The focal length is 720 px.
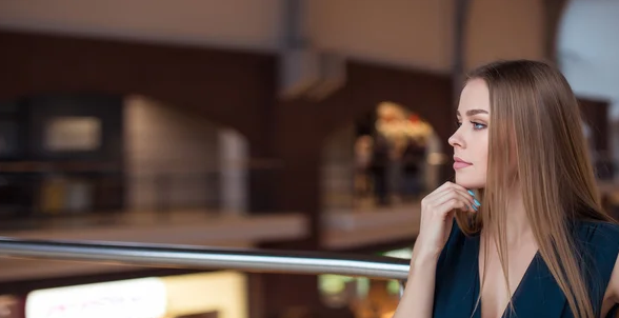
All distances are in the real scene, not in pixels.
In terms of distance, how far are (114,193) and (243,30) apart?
147 inches

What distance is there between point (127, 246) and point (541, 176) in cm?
88

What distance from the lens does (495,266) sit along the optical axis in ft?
4.16

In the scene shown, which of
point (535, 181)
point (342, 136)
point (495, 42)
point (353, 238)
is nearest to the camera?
point (535, 181)

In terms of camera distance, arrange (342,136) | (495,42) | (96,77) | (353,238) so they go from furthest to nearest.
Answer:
(342,136)
(353,238)
(96,77)
(495,42)

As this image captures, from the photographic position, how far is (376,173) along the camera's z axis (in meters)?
13.0

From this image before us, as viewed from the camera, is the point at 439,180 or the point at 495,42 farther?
the point at 439,180

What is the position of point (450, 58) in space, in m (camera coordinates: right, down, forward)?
(2.31, -1.65, 11.92)

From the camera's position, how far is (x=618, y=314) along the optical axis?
1.20m

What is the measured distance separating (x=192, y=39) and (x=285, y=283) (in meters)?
3.96

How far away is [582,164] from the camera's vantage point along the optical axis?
47.0 inches

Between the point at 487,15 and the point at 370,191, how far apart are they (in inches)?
228

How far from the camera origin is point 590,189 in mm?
1213

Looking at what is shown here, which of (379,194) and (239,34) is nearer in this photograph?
(239,34)

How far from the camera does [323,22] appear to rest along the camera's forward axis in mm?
11101

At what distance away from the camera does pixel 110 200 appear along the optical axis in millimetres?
11661

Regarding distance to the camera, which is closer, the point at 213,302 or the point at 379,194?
the point at 213,302

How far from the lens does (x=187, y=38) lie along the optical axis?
10213mm

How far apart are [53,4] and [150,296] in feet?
13.4

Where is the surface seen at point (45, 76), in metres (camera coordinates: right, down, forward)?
(-3.32, -1.04, 9.14)

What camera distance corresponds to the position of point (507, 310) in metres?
1.20

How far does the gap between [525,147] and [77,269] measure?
29.1ft

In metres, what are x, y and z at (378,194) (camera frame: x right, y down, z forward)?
(1.23, 0.63, 12.92)
